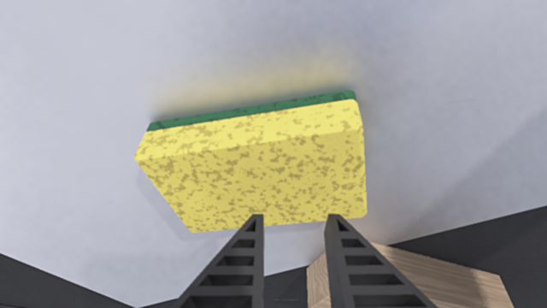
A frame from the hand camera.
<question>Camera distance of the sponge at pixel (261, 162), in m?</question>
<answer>Roughly 0.141 m.</answer>
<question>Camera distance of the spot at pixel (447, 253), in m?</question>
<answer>Roughly 0.241 m.</answer>
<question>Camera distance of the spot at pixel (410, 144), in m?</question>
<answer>Roughly 0.163 m.</answer>
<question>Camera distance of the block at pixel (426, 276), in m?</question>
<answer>Roughly 0.229 m.</answer>
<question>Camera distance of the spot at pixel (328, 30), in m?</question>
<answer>Roughly 0.123 m.</answer>
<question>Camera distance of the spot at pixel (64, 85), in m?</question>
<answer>Roughly 0.146 m.</answer>
